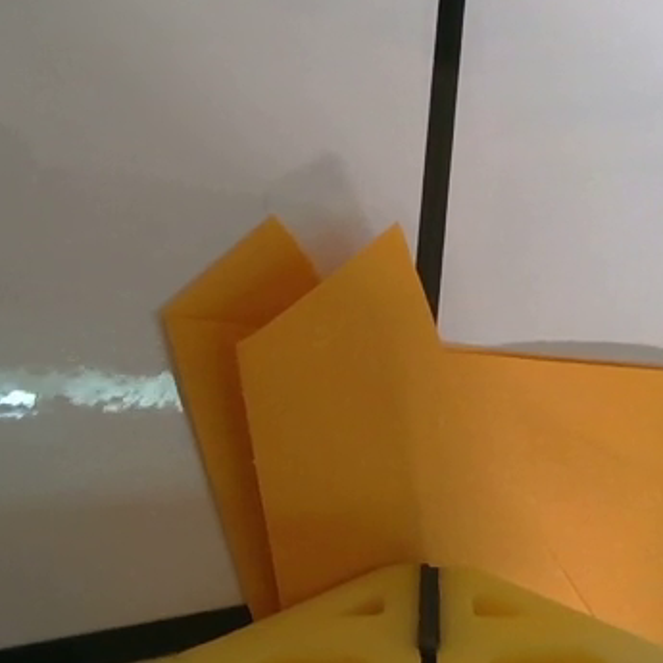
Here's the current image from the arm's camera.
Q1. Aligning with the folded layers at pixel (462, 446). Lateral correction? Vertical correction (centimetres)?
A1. 0.4 cm right and 1.7 cm up should do it.

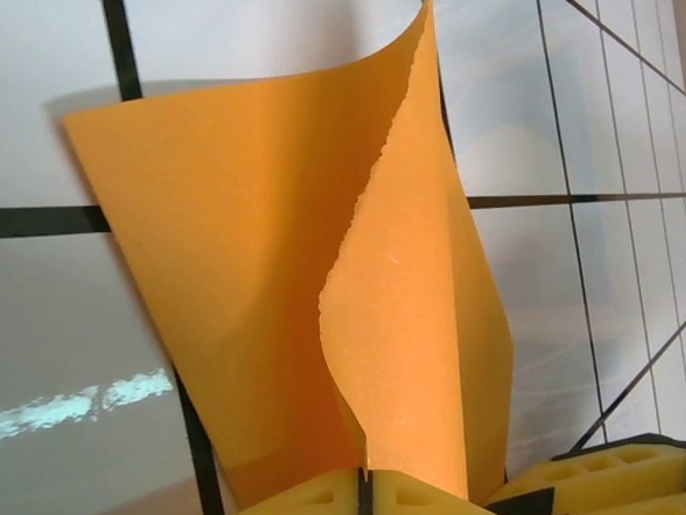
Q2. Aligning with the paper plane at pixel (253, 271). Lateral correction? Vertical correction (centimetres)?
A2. 2.0 cm left and 3.5 cm up should do it.

